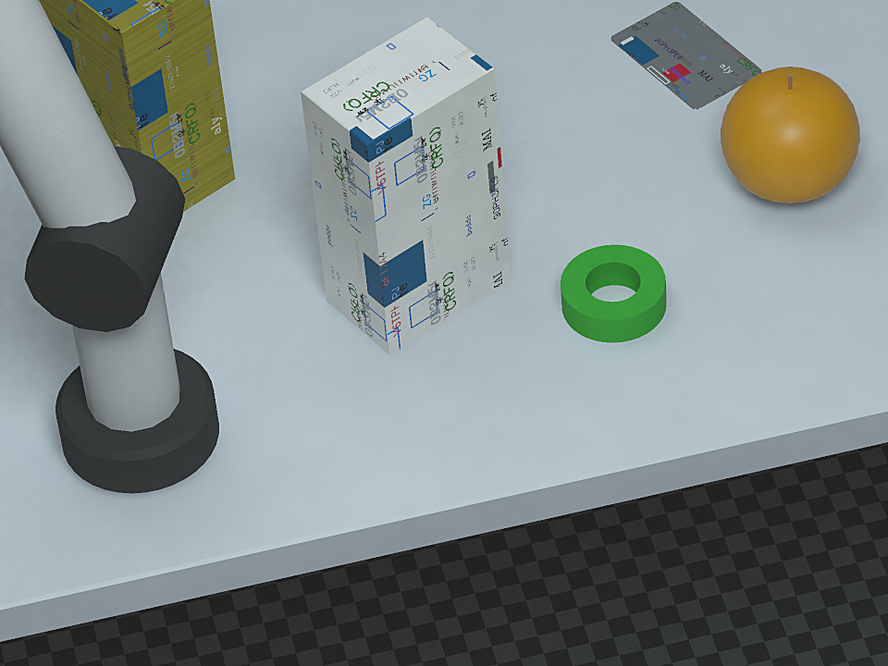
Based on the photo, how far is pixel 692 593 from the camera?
124.08 inches

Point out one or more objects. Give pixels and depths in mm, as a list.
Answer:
- box (408, 184): 2187 mm

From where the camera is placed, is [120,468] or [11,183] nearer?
[120,468]

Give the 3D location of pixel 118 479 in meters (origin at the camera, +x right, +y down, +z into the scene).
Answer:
(-0.181, 0.082, 2.191)

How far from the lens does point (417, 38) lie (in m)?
2.200

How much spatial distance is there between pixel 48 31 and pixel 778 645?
49.37 inches

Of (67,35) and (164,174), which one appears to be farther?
(67,35)

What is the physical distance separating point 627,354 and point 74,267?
1.145 ft

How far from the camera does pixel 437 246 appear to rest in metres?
2.236

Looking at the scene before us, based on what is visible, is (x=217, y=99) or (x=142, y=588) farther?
(x=217, y=99)

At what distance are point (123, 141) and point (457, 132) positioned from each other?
23.3 centimetres

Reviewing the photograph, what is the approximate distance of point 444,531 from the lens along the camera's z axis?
86.40 inches

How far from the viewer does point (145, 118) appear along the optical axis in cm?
228.8

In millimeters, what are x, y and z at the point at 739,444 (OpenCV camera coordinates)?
(166, 62, 2202)

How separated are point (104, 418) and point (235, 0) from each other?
400mm

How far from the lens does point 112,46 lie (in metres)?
2.254

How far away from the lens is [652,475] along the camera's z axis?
2203 millimetres

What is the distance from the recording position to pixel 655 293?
7.410ft
